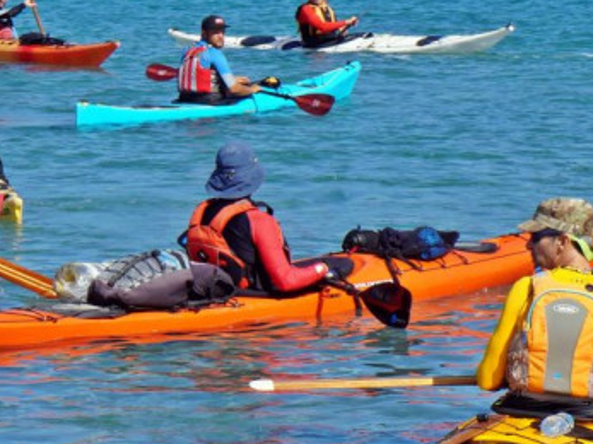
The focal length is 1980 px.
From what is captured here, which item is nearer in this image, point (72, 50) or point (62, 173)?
point (62, 173)

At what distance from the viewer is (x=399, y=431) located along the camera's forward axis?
11.2 metres

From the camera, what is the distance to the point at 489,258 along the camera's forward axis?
588 inches

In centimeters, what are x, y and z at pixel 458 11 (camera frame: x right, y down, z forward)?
(365, -478, 4551)

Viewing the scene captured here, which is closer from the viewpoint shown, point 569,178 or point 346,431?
point 346,431

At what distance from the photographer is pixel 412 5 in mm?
47423

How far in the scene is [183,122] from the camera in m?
25.0

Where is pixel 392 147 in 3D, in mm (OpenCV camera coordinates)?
(1104, -864, 23272)

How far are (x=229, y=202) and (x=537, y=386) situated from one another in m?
3.83

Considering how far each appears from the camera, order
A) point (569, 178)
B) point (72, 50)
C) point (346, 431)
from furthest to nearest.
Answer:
point (72, 50), point (569, 178), point (346, 431)

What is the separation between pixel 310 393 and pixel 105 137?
41.0 feet

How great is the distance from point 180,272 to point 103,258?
3.31m

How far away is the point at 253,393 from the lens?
12.0 metres

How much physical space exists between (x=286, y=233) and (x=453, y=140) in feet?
20.4

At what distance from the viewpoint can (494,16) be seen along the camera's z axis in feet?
143

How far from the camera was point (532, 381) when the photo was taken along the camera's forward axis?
981 cm

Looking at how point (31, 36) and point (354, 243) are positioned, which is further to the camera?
point (31, 36)

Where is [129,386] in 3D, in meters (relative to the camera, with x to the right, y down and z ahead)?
(-1.02, 1.01, 12.08)

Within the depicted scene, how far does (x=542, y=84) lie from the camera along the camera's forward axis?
29.6 metres

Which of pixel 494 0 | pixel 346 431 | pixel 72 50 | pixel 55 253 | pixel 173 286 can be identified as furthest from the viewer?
pixel 494 0

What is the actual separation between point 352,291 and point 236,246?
3.00ft

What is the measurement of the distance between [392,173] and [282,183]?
1.29m

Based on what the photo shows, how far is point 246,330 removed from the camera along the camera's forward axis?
1332 cm
